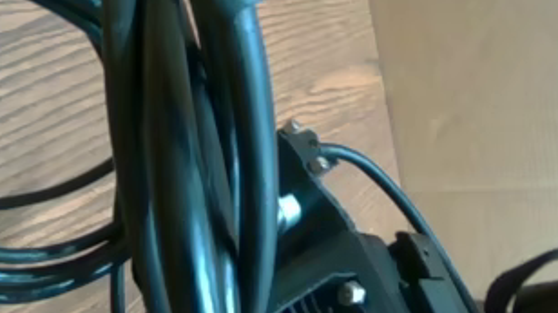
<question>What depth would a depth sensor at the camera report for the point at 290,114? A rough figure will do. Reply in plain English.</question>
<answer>Its depth is about 66 centimetres.</answer>
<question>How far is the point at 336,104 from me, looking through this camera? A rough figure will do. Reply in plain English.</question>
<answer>77 centimetres from the camera.</answer>
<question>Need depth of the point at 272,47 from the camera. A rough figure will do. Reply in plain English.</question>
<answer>About 64 centimetres.</answer>
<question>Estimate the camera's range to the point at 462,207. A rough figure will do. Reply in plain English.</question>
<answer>I'd estimate 94 centimetres.</answer>
